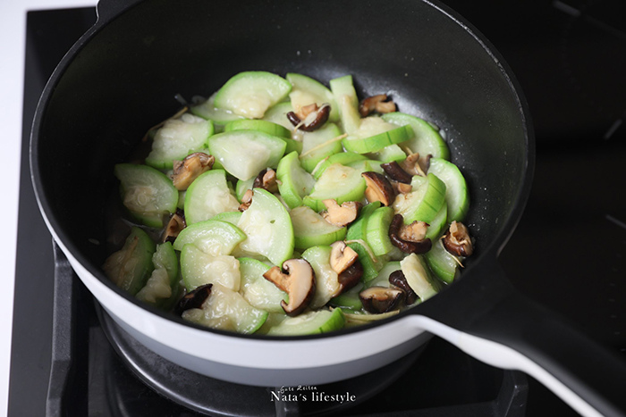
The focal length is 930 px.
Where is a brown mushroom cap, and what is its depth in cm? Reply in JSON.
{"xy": [293, 284], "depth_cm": 51.6}
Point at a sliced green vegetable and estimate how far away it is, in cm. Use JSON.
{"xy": [227, 312], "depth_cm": 51.4}
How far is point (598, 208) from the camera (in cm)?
64.6
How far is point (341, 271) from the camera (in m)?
0.533
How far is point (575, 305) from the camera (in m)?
0.601
